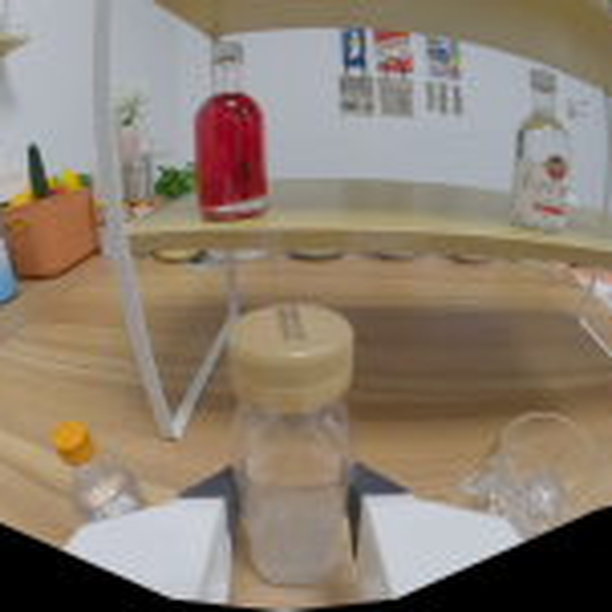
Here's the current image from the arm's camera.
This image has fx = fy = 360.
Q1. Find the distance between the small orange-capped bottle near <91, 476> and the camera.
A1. 120 millimetres

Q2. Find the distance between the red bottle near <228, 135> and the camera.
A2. 158 millimetres

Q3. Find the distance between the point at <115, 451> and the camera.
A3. 223 millimetres

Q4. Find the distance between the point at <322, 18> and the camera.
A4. 236 millimetres

